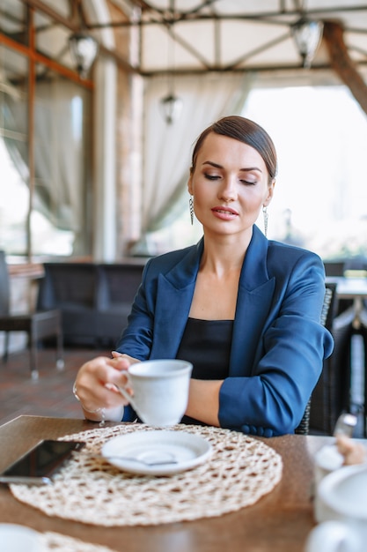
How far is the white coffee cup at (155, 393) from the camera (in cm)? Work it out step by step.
Opposite edges: (119, 389), (188, 389)
True size ≈ 10.3 cm
Size in pixels = 188 − 119 = 69 px
Focal length ≈ 590 px
Distance = focal length × true size / size in pixels = 590 × 10.3 / 69 = 88.1 cm
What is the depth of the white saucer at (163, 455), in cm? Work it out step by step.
Opposite edges: (101, 451), (211, 451)
True size ≈ 18.7 cm
Size in pixels = 211 − 101 = 110 px
Distance = focal length × true size / size in pixels = 590 × 18.7 / 110 = 100.3 cm
